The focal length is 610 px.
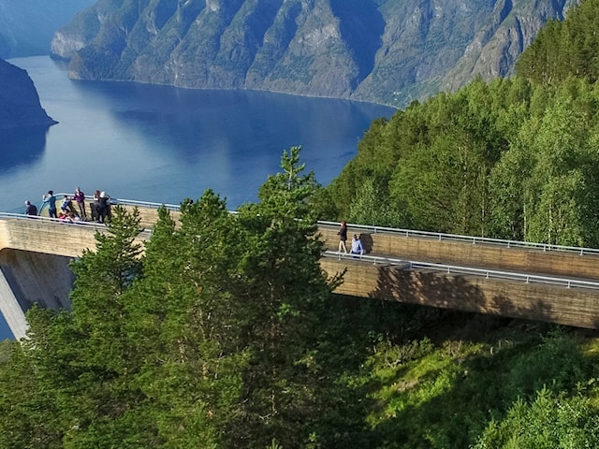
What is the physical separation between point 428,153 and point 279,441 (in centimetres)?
2642

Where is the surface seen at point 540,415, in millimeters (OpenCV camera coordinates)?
(6364, 5055, 15509)

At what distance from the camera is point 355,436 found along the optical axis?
57.4 feet

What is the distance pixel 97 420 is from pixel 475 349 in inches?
528

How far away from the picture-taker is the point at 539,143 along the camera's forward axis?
29.2 m

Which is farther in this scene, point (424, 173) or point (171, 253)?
point (424, 173)

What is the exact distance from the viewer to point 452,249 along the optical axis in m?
25.2

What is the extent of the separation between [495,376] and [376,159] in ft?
138

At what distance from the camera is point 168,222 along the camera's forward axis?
55.1 ft

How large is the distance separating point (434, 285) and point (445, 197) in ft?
40.7

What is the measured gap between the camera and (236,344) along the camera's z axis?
52.8 ft

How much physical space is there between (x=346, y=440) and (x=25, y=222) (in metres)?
24.5

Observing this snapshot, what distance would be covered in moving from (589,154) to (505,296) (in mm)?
12523

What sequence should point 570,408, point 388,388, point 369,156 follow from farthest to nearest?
point 369,156
point 388,388
point 570,408

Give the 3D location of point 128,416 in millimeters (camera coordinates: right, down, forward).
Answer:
(-4432, 5070, 16696)

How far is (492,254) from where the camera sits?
23.7m

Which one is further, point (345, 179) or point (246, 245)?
point (345, 179)

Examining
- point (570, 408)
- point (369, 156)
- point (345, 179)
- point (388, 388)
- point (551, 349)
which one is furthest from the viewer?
point (369, 156)

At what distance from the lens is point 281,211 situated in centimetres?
1708

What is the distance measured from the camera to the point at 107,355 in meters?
18.3

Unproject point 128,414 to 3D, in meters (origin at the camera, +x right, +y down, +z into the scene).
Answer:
(-4.44, 5.03, 16.71)

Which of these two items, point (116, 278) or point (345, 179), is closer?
point (116, 278)

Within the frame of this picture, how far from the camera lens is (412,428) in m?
19.8
